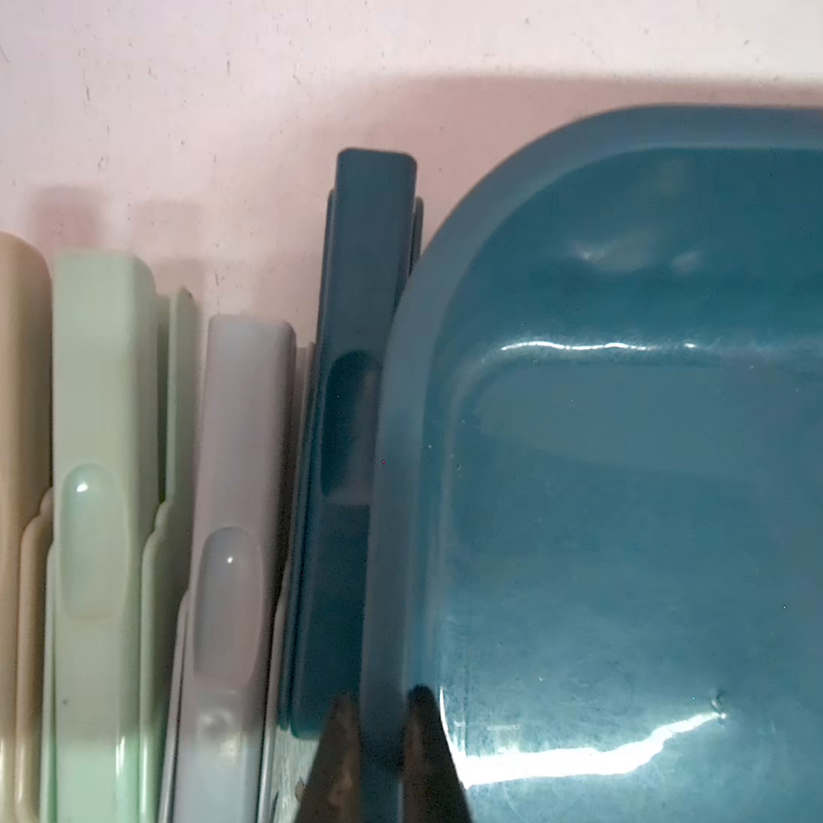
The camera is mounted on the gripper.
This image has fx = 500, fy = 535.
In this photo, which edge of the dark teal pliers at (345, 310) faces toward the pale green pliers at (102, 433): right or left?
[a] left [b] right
a
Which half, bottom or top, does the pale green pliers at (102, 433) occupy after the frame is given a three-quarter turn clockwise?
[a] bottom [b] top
a
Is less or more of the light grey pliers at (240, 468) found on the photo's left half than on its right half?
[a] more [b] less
a
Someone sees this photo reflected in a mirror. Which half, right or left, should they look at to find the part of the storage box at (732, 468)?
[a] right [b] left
b
